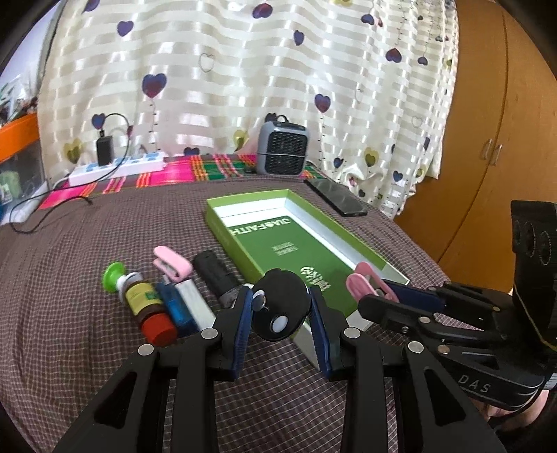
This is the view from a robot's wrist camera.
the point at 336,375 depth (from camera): 6.4 cm
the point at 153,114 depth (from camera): 40.7 cm
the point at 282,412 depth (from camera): 12.4 cm
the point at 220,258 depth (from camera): 24.7 cm
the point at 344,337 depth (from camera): 7.3 cm
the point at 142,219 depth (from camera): 27.6 cm
